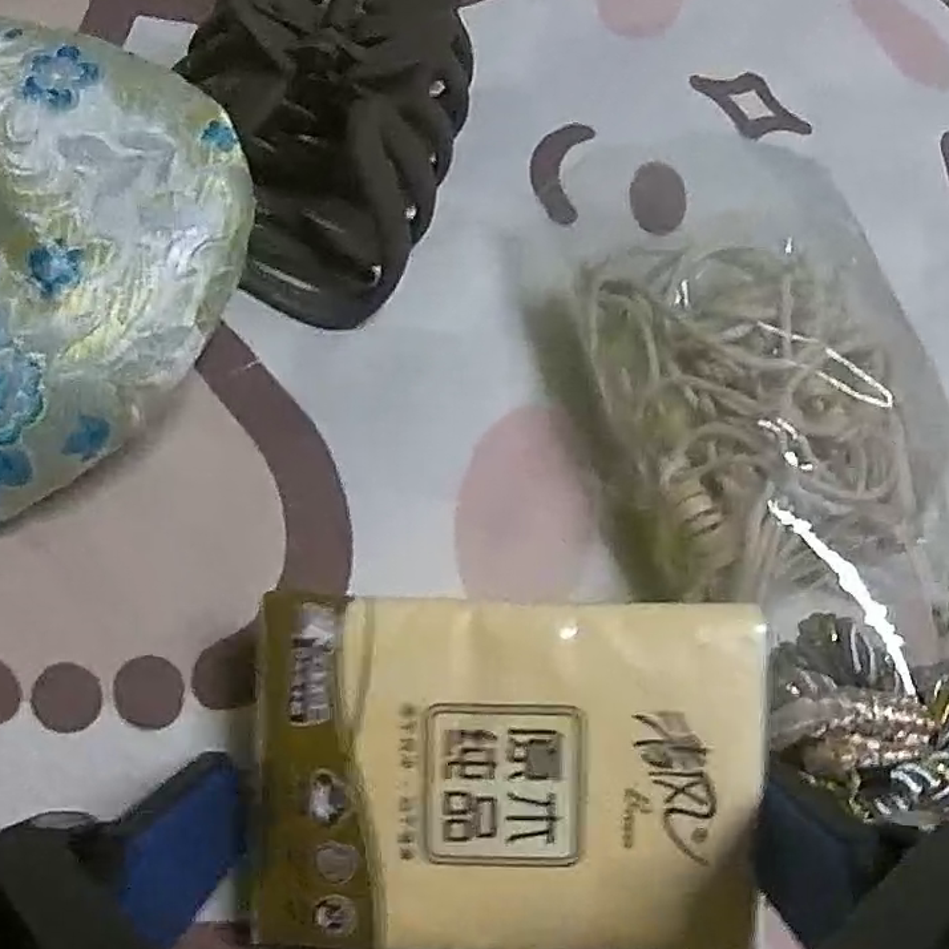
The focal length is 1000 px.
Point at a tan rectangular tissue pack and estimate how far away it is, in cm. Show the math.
Pixel: (475, 779)
Edge pixels: (260, 771), (761, 785)
Size in the image = √((761 − 260)² + (785 − 771)²) = 501 px
True size ≈ 7.0 cm
Distance from the camera = focal length × true size / size in the image = 1000 × 7.0 / 501 = 14.0 cm
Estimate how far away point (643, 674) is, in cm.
13.4
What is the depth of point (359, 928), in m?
0.132
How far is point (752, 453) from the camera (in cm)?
17.3
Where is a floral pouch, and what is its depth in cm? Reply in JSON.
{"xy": [16, 239], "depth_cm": 14.1}
